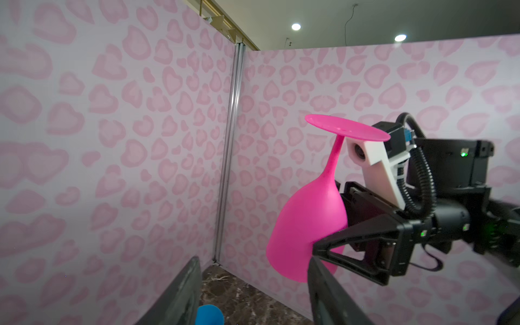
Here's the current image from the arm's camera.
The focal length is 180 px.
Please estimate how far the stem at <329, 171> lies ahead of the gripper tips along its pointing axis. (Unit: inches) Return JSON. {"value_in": 4.1}
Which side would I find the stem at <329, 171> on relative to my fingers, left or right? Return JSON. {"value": "right"}
